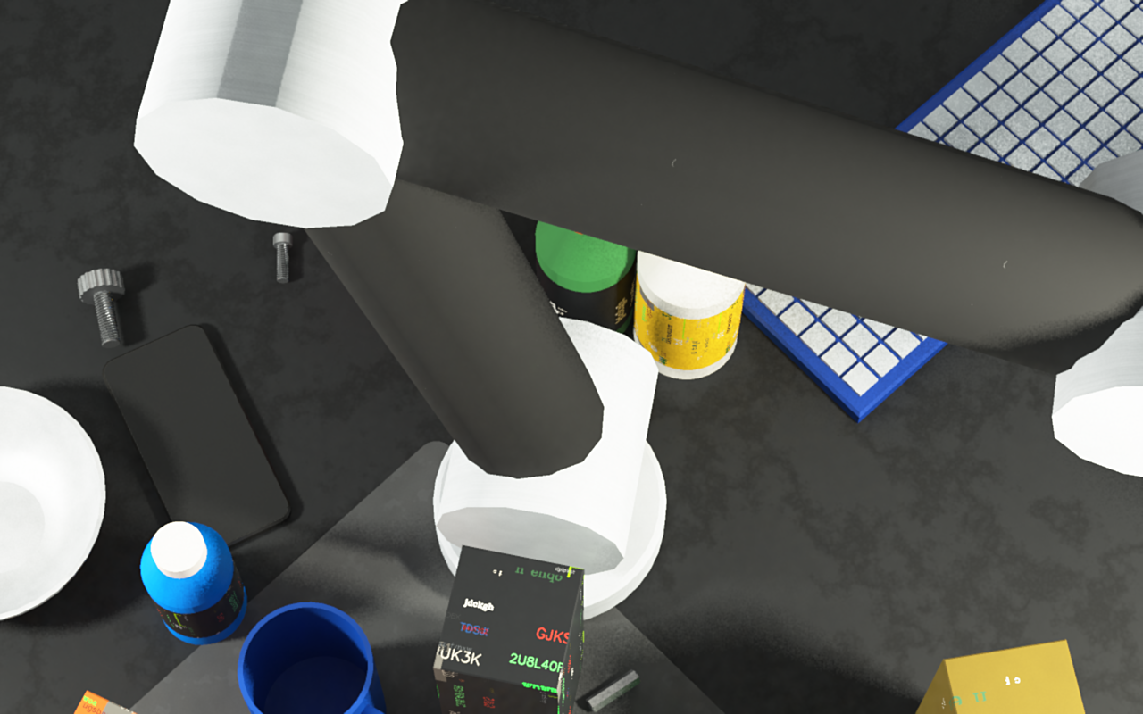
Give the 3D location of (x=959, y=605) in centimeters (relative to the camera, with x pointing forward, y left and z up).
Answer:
(149.7, -23.9, -15.3)

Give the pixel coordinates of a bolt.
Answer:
[282,254]

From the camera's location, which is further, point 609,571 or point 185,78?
point 609,571

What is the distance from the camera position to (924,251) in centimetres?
103.8

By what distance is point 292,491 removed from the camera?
5.008ft

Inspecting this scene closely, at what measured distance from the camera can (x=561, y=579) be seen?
1.314 m

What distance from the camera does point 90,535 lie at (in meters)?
1.479

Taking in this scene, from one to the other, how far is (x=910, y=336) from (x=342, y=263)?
0.535m

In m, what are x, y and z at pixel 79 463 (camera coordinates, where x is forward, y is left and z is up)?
(1.506, 0.305, -0.066)

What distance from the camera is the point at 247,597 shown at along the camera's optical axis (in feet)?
4.919

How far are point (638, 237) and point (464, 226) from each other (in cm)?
11.9

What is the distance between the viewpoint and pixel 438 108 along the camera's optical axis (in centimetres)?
99.6

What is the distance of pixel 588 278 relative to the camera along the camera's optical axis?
4.813 feet

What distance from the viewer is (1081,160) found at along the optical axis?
1.602 m

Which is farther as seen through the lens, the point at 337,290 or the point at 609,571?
the point at 337,290

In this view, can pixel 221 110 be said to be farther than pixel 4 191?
No

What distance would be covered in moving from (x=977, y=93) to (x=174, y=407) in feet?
1.858

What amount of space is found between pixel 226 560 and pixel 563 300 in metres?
0.262
